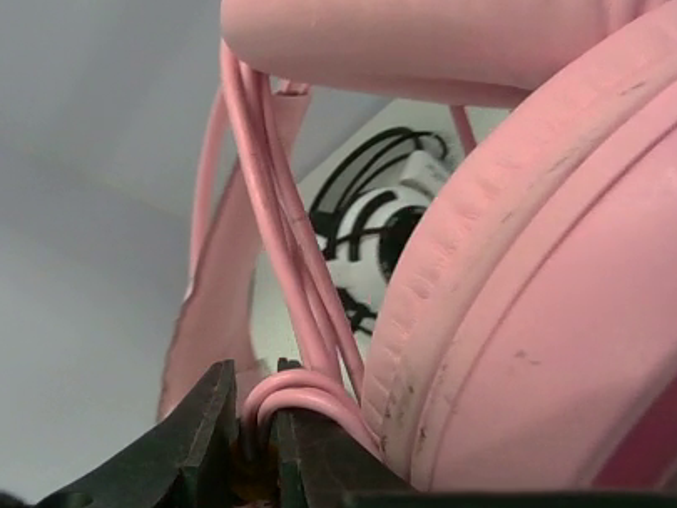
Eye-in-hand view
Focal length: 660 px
**Question:** Compare the depth of the spot at (490, 62) and the spot at (654, 161); which is closer to the camera?
**Answer:** the spot at (654, 161)

**Question:** Compare the depth of the spot at (595, 32) and the spot at (641, 463); which is closer to the camera?
**Answer:** the spot at (641, 463)

**Question:** Compare the depth of the padded earcup at (579, 224) and the spot at (50, 66); which is closer to the camera?
**Answer:** the padded earcup at (579, 224)

**Question:** Work out how far the spot at (448, 333) is from the camera's viewpoint. In m, please.
**Answer:** 0.100 metres

**Question:** Checking: how far is the spot at (413, 435) from my camera right now, in m?
**Answer:** 0.104 metres

